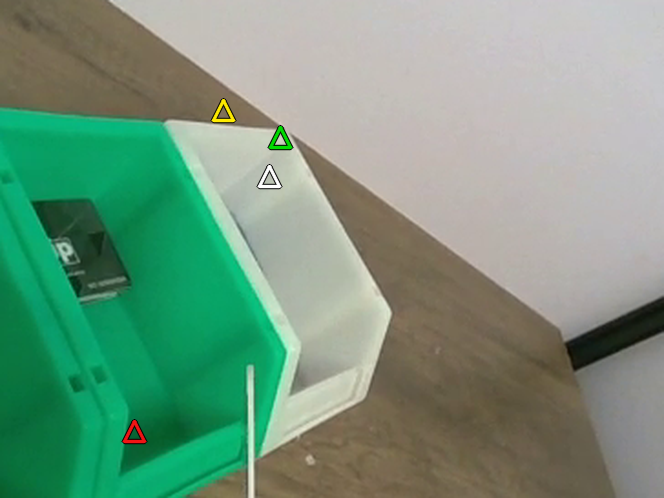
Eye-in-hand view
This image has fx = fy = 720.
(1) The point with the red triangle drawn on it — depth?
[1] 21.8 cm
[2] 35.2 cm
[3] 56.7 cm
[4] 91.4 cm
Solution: 2
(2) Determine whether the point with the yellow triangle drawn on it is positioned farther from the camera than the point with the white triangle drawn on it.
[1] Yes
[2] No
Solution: 1
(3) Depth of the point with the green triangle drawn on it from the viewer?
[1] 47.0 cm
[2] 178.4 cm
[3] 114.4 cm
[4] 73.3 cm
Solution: 1
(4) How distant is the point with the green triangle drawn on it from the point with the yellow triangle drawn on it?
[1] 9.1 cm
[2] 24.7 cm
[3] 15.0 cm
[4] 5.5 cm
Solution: 3
